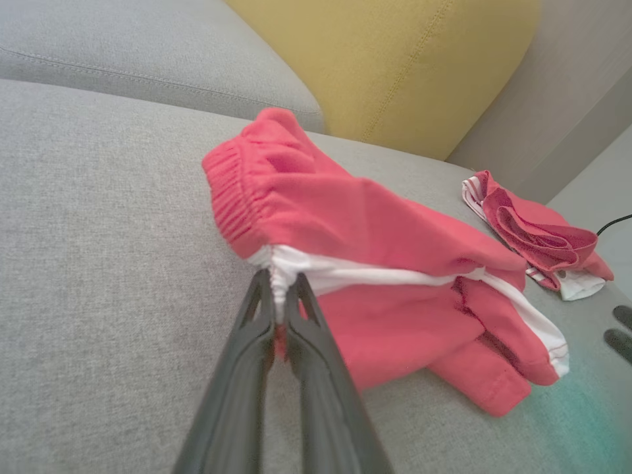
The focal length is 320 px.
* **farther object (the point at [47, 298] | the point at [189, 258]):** The point at [189, 258].
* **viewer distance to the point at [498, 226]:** 38 cm.
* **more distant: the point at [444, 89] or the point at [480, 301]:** The point at [444, 89].
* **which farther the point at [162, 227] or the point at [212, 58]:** The point at [212, 58].
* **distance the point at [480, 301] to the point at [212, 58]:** 52 cm.
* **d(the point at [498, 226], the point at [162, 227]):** 36 cm.
